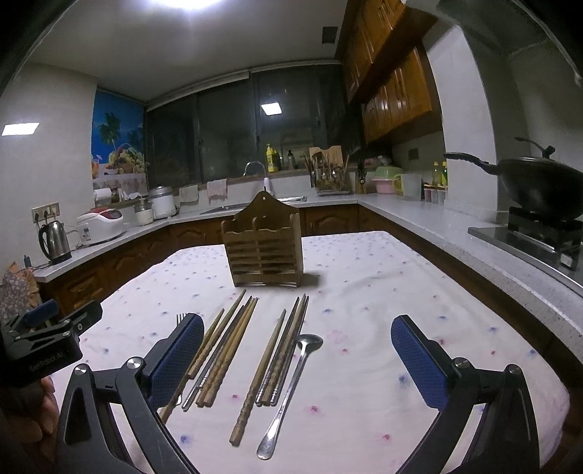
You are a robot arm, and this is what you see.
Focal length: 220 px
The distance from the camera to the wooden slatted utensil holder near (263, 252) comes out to 0.426 m.
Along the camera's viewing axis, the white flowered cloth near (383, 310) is 0.314 m out.
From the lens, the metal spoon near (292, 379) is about 0.213 m away.
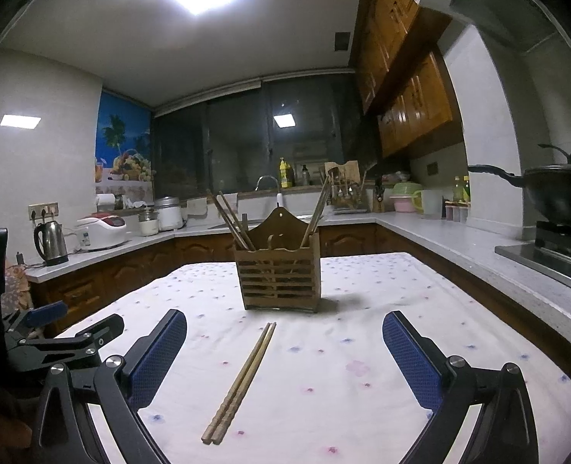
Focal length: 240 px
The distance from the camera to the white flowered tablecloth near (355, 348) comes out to 0.274 m.
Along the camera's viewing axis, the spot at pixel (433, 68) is 0.736 m out.
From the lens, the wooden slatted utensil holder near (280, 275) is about 0.405 m away.
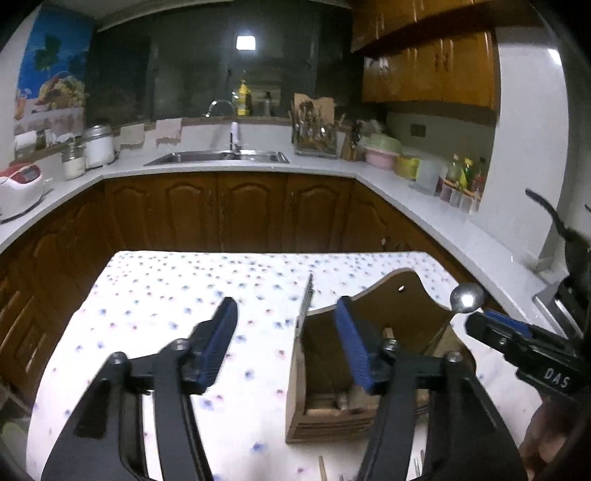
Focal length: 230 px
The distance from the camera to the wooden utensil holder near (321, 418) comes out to 0.116 m.
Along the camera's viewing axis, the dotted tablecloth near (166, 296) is 0.342 m out.
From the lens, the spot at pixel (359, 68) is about 1.406 m away.
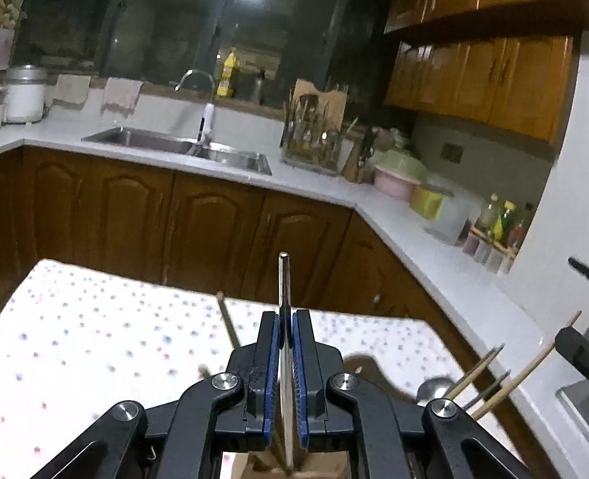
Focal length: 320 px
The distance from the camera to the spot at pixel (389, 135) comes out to 1.777 m.
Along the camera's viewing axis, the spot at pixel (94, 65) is 1.438 m out.
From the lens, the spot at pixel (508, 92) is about 0.826 m away.
